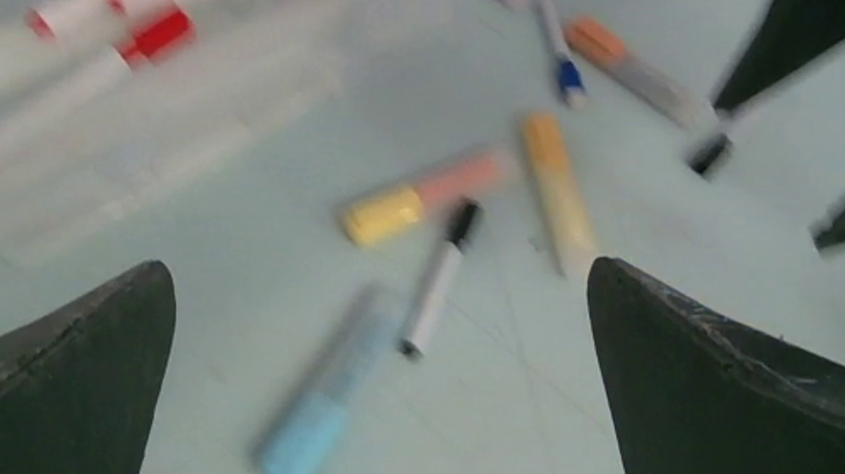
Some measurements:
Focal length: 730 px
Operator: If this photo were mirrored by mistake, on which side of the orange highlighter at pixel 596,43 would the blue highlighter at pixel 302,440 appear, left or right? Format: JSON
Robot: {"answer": "right"}
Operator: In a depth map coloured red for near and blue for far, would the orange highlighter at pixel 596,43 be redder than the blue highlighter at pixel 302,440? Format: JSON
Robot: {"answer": "no"}
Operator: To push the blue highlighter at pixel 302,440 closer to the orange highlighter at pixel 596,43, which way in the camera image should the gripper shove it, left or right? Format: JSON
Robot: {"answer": "right"}
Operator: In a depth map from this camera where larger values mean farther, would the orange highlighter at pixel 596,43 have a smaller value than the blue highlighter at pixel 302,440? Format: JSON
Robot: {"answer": "no"}
